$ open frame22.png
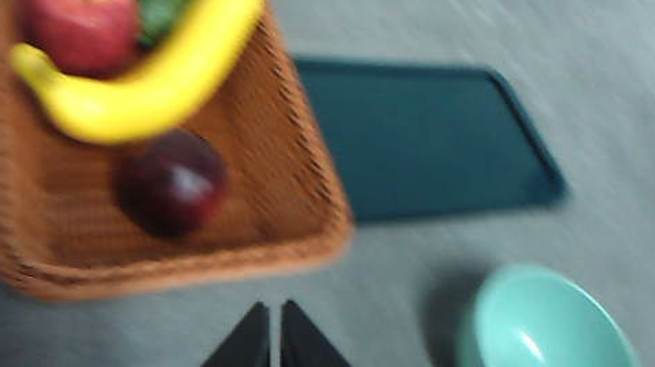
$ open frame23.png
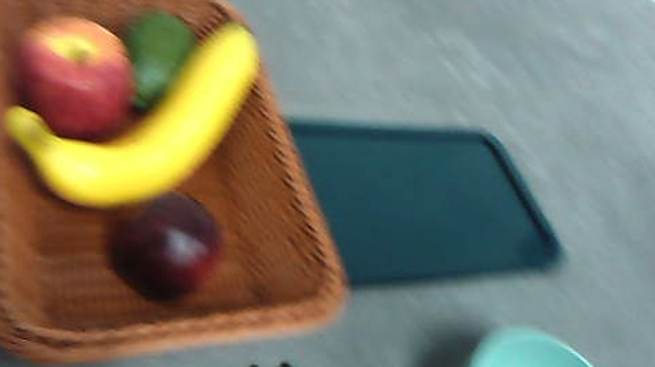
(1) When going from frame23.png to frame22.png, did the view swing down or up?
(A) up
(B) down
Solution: B
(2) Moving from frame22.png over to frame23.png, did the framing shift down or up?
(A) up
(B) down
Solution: A
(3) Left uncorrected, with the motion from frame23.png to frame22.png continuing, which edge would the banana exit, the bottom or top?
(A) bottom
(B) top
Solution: B
